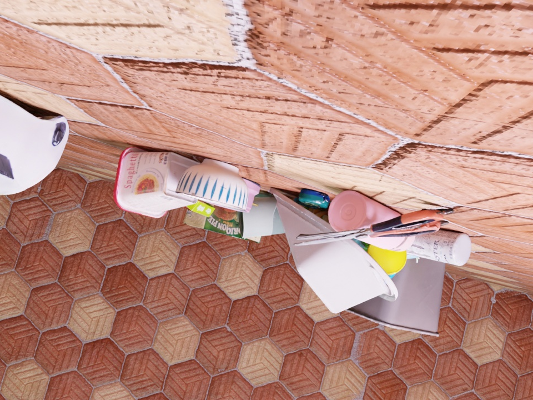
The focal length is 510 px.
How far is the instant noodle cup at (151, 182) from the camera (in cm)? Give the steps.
Opposite edges: (114, 200), (196, 200)
Physical span ≈ 14.3 cm
Span in pixels = 196 - 114 = 82 px
Depth = focal length × physical span / span in pixels = 510 × 14.3 / 82 = 88.9 cm
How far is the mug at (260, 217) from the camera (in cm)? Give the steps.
Opposite edges: (262, 191), (262, 236)
Physical span ≈ 9.7 cm
Span in pixels = 236 - 191 = 45 px
Depth = focal length × physical span / span in pixels = 510 × 9.7 / 45 = 109.9 cm
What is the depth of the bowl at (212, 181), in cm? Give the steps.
Opposite edges: (181, 176), (248, 198)
Physical span ≈ 11.5 cm
Span in pixels = √((248 - 181)² + (198 - 176)²) = 71 px
Depth = focal length × physical span / span in pixels = 510 × 11.5 / 71 = 82.6 cm
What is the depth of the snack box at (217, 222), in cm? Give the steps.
Opposite edges: (184, 218), (260, 237)
Physical span ≈ 19.8 cm
Span in pixels = √((260 - 184)² + (237 - 218)²) = 78 px
Depth = focal length × physical span / span in pixels = 510 × 19.8 / 78 = 129.5 cm
